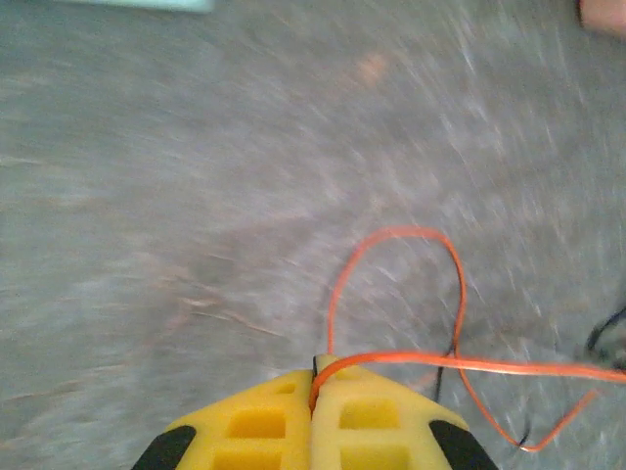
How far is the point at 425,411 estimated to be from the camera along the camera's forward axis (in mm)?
64

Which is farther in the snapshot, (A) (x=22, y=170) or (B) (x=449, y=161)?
(B) (x=449, y=161)

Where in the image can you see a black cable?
(594, 339)

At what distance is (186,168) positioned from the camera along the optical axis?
0.177 m

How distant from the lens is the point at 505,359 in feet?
0.714

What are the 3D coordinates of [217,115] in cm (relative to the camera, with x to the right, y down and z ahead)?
(-4.3, -5.7, 18.2)

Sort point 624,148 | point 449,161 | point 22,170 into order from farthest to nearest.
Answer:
point 624,148 > point 449,161 > point 22,170

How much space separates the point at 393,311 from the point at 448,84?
5.13 inches

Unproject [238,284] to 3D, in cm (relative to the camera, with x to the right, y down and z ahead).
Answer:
(-3.3, 2.3, 18.1)

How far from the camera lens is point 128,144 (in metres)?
0.171

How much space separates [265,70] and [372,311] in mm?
132

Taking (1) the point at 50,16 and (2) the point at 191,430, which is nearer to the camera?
(2) the point at 191,430

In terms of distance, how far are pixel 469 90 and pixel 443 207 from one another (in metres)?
0.070

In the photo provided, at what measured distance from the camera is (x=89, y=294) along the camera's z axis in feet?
0.541

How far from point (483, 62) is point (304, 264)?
0.520 feet

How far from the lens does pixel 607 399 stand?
235mm

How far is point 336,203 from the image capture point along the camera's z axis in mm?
195

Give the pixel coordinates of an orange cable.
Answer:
[396,233]

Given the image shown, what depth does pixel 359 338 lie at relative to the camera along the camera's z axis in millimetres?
195
